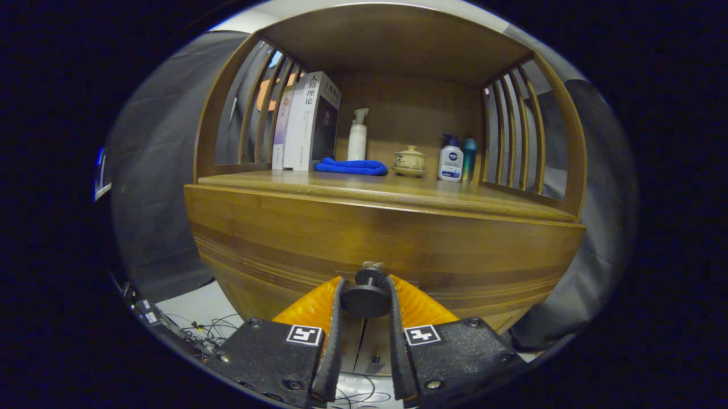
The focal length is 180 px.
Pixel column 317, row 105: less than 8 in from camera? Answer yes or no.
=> No
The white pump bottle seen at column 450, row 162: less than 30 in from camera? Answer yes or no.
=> Yes
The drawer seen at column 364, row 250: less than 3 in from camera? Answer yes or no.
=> No
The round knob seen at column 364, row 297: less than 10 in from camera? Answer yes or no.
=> Yes
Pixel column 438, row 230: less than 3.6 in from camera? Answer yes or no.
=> No
